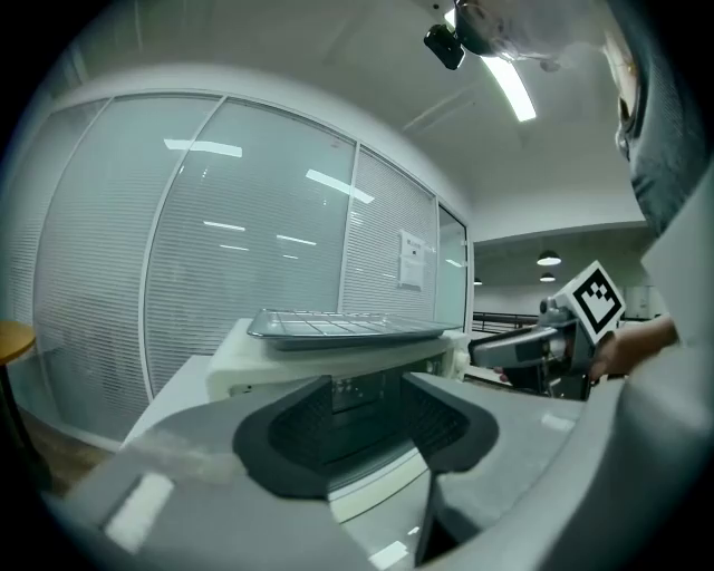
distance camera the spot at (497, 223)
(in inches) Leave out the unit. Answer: 73.8
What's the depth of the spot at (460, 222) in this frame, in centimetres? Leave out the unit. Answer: 201.4
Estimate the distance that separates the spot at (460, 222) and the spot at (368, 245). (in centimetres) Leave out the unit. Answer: 167.7
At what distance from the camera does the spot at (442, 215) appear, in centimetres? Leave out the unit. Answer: 177.7
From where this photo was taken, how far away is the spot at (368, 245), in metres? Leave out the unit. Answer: 1.155
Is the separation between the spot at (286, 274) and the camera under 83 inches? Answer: Yes
